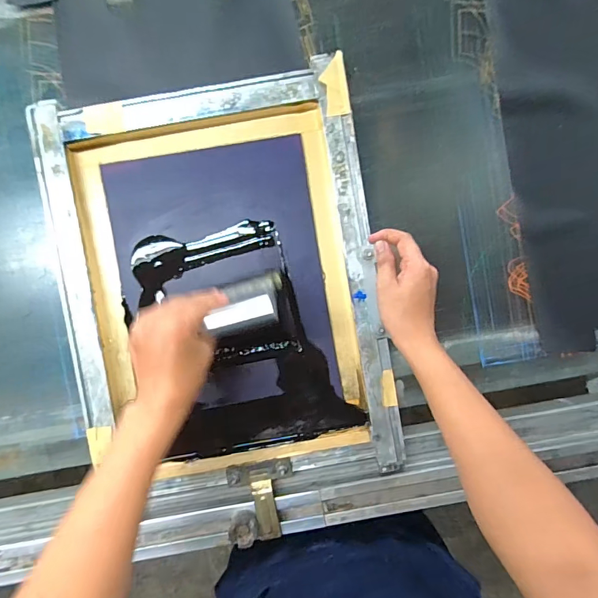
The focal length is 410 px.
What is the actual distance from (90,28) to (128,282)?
330 millimetres

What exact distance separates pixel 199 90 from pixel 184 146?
0.07 meters

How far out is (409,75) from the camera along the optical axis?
56.0 cm

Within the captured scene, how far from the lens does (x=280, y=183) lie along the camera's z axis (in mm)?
544

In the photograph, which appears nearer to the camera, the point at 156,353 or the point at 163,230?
the point at 156,353

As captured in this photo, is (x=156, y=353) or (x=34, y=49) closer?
(x=156, y=353)

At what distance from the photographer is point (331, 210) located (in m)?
0.54

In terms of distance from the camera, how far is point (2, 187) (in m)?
0.54

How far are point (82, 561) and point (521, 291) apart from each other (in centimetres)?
57.1

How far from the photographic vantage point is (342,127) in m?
0.53

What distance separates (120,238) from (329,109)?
0.32 meters

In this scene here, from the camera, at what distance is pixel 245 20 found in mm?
551

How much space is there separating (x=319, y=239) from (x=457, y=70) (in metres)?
0.29

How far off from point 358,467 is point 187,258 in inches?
14.34

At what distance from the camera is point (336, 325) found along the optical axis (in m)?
0.55

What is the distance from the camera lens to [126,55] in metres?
0.55

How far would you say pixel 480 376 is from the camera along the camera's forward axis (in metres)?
0.56

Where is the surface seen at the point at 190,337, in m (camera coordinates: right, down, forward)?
(-0.107, 0.039, 0.401)

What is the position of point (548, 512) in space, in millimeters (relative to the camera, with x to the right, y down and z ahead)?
(205, 176, 333)

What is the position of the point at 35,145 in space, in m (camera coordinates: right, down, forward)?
(-0.330, -0.191, 0.516)

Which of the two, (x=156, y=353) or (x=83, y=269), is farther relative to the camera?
(x=83, y=269)
